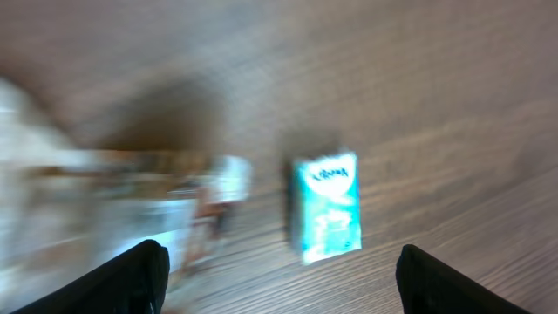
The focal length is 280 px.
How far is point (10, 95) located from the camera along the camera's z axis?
0.538 feet

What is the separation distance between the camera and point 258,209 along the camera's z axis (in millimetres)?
216

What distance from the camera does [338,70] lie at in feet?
0.697

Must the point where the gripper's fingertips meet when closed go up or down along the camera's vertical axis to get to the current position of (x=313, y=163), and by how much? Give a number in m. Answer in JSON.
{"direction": "up", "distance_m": 0.030}

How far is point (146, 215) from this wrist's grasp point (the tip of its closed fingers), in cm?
7.7

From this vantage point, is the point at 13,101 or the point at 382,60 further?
the point at 382,60

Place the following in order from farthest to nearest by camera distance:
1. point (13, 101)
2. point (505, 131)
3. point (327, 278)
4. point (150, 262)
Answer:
point (505, 131) > point (327, 278) > point (13, 101) > point (150, 262)

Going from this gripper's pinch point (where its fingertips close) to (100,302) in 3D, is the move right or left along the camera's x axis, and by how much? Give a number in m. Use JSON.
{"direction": "left", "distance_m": 0.041}

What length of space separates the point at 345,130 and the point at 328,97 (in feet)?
0.098

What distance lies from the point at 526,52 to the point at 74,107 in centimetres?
36.7

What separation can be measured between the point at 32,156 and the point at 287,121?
16.4 centimetres

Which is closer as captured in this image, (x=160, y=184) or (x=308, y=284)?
(x=160, y=184)

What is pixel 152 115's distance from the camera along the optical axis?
0.185 meters

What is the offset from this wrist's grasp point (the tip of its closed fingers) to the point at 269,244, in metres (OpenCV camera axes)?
(-0.007, 0.035, 0.128)

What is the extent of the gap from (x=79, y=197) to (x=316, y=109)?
17.3cm

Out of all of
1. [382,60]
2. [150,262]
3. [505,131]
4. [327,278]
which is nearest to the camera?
[150,262]

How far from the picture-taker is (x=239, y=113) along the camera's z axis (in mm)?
199

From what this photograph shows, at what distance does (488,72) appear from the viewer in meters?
0.249

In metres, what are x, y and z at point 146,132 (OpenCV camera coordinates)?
(-0.088, -0.017, 0.186)

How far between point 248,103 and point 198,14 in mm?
65

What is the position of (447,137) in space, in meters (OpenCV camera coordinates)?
(0.148, -0.018, 0.250)

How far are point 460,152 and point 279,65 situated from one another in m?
0.185

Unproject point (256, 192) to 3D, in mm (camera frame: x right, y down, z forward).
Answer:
(-18, 26, 213)

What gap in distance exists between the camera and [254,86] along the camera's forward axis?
0.652ft

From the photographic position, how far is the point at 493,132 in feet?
0.860

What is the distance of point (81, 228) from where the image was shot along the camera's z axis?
0.186 m

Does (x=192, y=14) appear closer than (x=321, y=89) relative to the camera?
Yes
